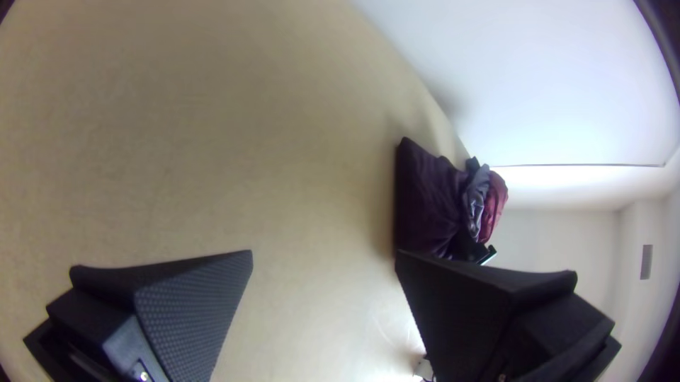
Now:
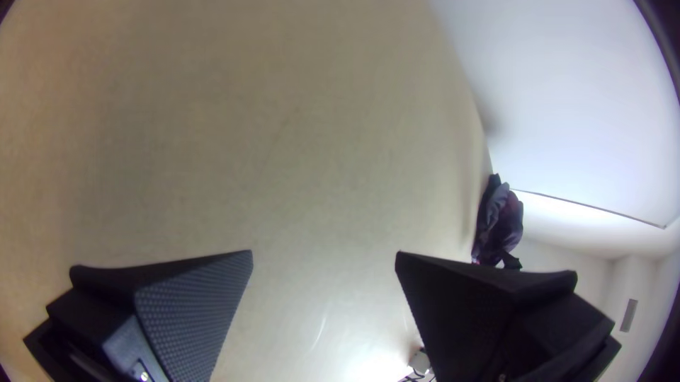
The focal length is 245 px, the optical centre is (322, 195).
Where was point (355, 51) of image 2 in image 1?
[232, 81]
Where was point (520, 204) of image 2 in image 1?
[503, 182]
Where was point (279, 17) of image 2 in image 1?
[135, 80]
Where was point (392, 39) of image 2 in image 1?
[285, 50]
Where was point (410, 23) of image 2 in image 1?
[313, 24]
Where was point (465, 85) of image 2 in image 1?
[409, 72]
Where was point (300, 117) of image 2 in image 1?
[173, 175]
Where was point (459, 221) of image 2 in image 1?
hidden
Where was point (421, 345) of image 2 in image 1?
[422, 351]
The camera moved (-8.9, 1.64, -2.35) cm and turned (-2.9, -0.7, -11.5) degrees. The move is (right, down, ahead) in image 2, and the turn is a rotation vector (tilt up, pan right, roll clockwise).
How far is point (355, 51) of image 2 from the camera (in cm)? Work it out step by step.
In image 1: (232, 81)
Lens distortion: too large to triangulate
Depth by eye ≈ 21.2 cm
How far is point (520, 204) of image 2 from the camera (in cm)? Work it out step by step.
In image 1: (503, 182)
Lens distortion: too large to triangulate
Depth by eye ≈ 64.9 cm
